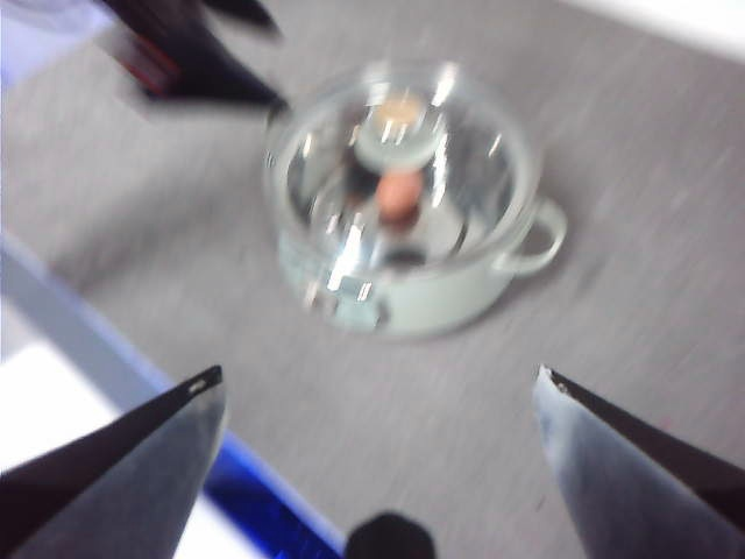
<question>Does the end effector need a leftward or rightward shift to align with the egg @ (399, 189)?
A. left
B. right</question>
<answer>B</answer>
<question>From the tips of the fingers, how far forward along the approach axis is the egg @ (399, 189)?
A. 0.390 meters
B. 0.687 meters</question>
<answer>A</answer>
